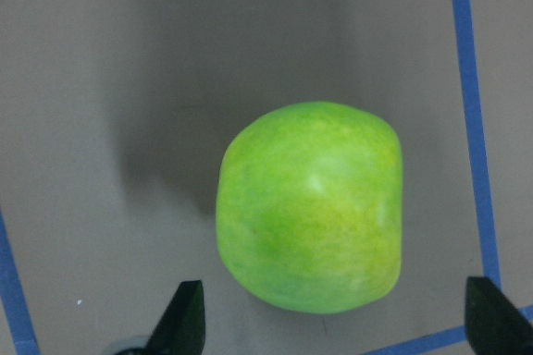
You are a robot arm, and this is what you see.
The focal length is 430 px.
The horizontal offset in the image from the tool tip to the apple is 0.3 inches to the left.
Looking through the camera, the apple is about 5.9 inches away.
